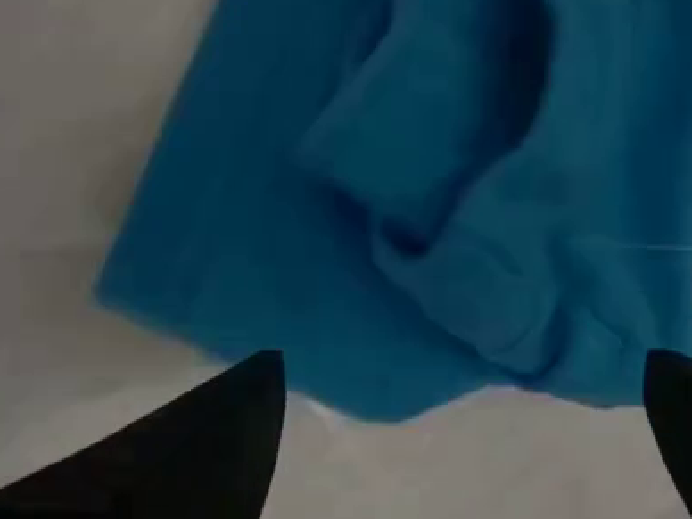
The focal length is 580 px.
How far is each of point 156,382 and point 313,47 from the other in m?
0.095

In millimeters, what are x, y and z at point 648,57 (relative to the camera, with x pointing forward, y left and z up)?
(153, -84, 57)

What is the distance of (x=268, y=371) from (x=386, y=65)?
0.083 meters

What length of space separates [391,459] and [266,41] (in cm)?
12.3

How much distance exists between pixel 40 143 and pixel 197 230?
0.128ft

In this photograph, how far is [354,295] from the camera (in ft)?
0.511

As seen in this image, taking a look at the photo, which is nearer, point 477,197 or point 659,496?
point 477,197

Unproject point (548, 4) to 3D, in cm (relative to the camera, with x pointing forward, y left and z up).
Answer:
(14.4, -5.2, 6.6)

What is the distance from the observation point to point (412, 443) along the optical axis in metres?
0.176

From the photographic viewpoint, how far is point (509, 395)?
18.3cm

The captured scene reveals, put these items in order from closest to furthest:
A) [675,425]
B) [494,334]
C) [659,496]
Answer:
[675,425] < [494,334] < [659,496]

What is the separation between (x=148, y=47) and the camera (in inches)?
5.73

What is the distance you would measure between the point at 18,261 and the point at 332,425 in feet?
0.294

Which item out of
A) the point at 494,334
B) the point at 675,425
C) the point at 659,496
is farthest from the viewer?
the point at 659,496

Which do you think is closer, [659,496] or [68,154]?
[68,154]

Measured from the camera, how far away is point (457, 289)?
140 millimetres

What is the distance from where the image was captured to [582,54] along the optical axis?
0.145m

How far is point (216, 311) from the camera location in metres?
0.153

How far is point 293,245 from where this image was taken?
153mm

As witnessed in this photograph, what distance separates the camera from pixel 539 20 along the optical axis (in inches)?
5.74

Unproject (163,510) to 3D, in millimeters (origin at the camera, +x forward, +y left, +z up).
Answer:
(68, 21, -29)

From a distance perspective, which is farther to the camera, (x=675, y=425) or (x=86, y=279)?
(x=86, y=279)
